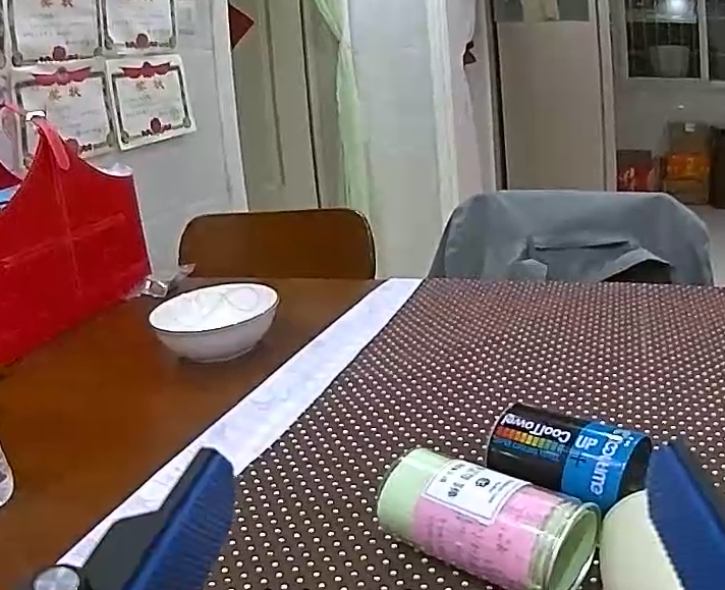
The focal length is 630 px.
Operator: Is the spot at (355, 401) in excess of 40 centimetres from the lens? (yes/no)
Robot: Yes.
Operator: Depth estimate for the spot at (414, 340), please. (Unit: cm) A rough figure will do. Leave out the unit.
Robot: 76
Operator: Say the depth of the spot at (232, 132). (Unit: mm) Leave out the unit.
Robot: 1719
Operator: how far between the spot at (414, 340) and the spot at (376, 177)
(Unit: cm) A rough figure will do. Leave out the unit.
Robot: 189
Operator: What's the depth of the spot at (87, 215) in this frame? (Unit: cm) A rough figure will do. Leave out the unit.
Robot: 96
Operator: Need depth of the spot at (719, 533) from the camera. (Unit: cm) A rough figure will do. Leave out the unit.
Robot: 8
